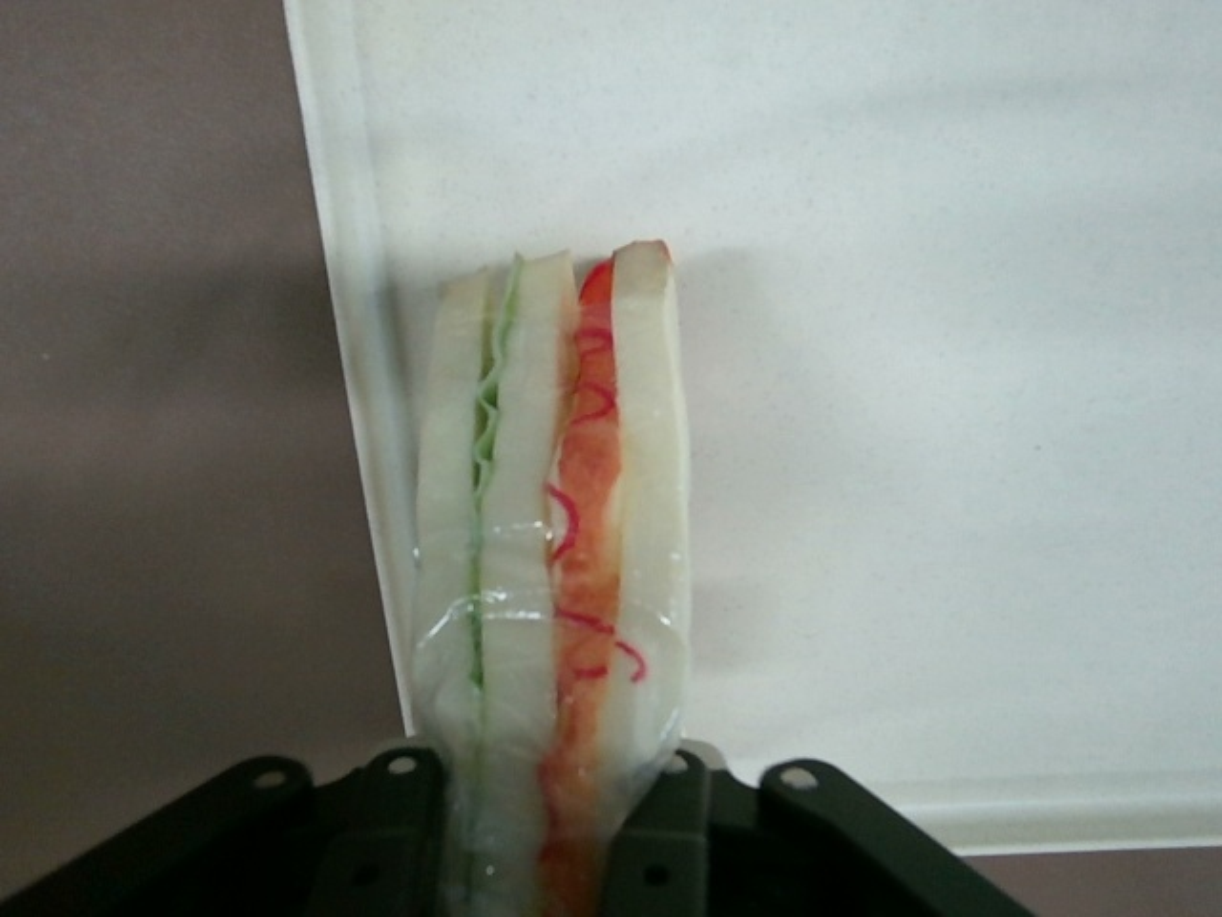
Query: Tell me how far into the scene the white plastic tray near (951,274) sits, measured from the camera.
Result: roughly 7.0 in
